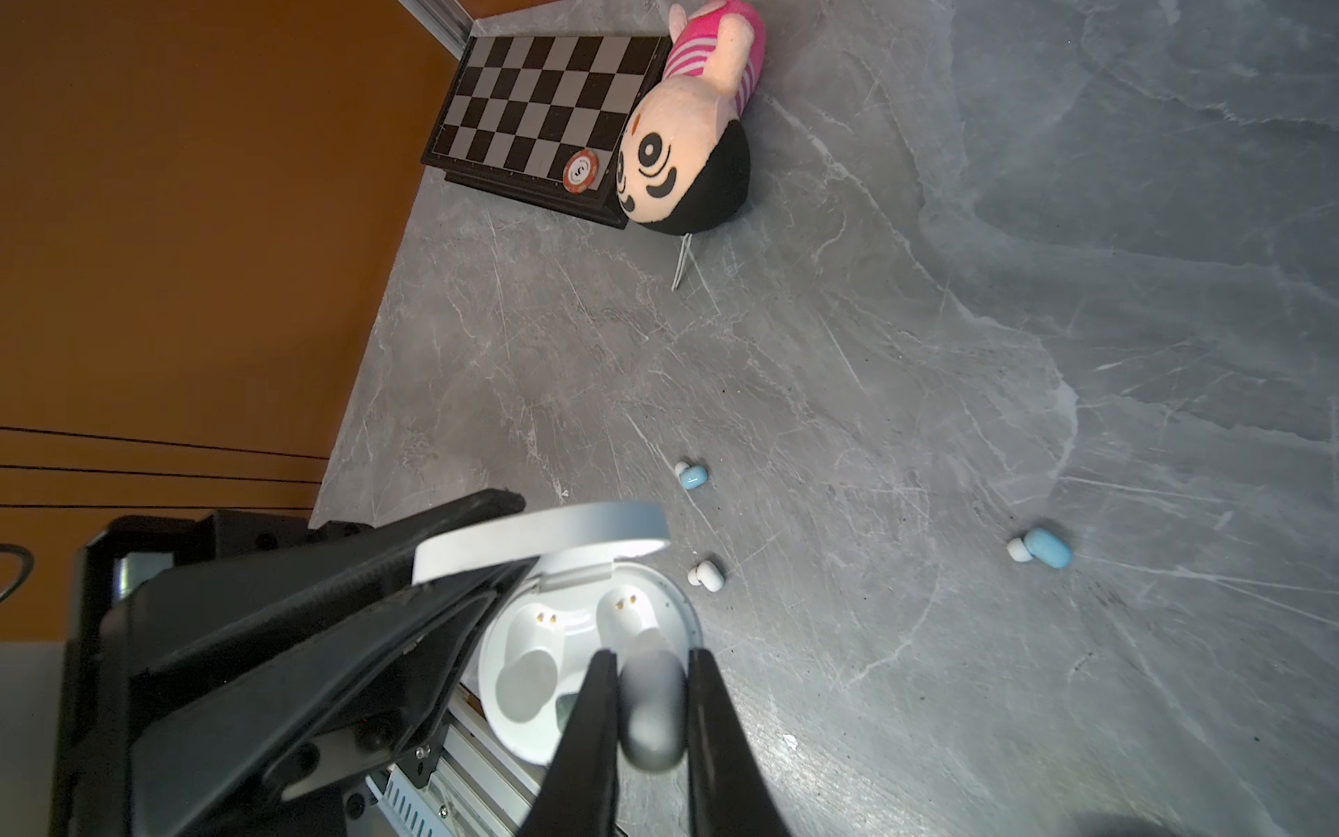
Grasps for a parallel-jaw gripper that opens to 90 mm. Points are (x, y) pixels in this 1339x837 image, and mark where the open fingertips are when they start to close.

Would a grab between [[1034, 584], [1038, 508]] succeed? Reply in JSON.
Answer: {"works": true}

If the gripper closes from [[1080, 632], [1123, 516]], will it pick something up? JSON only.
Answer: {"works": false, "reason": "misses"}

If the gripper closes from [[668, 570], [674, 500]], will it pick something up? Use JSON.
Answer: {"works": false, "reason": "misses"}

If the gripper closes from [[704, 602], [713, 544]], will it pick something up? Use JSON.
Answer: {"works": true}

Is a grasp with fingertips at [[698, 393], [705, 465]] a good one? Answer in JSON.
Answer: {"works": false, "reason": "finger_hits_object"}

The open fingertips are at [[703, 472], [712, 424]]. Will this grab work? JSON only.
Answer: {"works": false, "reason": "finger_hits_object"}

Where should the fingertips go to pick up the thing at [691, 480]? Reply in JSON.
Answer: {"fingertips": [[683, 502], [699, 452]]}

